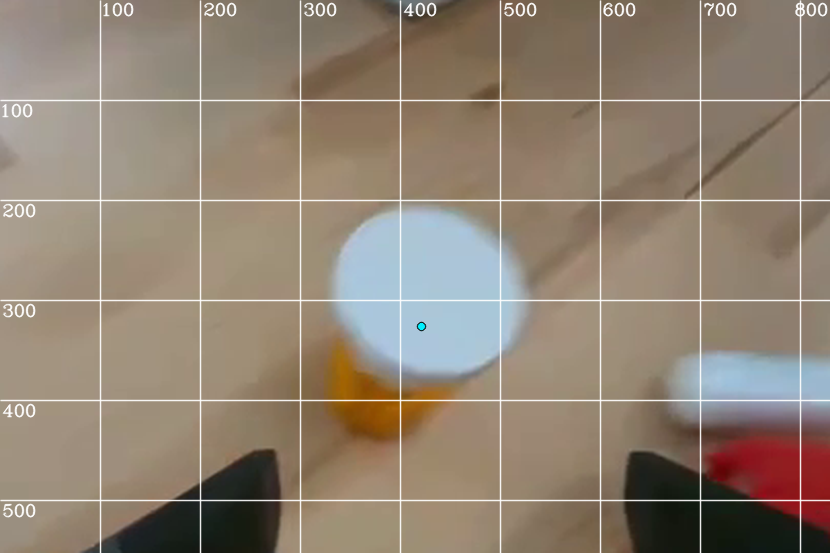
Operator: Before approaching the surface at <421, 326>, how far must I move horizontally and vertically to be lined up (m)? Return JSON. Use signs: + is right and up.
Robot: {"right_m": -0.004, "up_m": 0.012}
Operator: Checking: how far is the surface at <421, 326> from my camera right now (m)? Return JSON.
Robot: {"estimate_m": 0.150}
